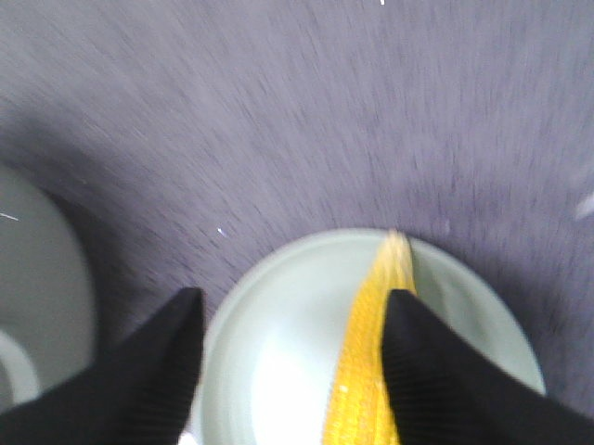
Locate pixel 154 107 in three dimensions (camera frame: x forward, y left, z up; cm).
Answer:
(37.4, 11.3, 8.3)

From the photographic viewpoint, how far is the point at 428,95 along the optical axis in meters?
0.344

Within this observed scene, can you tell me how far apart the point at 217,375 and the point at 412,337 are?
0.690ft

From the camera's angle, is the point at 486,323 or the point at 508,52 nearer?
the point at 486,323

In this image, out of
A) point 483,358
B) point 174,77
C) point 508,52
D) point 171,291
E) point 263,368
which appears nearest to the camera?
point 483,358

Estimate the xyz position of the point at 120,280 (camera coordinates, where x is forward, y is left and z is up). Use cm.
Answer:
(33.2, 12.5, -5.1)

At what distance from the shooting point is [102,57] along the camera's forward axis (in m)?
0.394

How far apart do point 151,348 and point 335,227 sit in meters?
0.239

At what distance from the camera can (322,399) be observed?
0.928ft

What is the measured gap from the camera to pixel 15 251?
0.234m

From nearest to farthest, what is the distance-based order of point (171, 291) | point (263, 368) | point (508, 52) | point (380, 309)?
point (380, 309)
point (263, 368)
point (171, 291)
point (508, 52)

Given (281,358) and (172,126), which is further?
(172,126)

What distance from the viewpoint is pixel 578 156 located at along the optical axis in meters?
0.316

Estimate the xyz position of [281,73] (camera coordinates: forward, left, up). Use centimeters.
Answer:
(36.8, 1.1, 10.8)

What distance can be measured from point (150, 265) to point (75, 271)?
0.211 feet

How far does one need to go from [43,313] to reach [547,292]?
28.7 cm

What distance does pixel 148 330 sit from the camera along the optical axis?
0.302 ft

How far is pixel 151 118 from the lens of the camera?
0.371 metres

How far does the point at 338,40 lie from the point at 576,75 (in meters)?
0.177

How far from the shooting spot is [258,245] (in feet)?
1.067

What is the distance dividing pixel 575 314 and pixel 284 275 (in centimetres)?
17.9

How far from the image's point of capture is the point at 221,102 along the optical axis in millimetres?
367

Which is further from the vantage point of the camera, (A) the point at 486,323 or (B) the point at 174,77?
(B) the point at 174,77
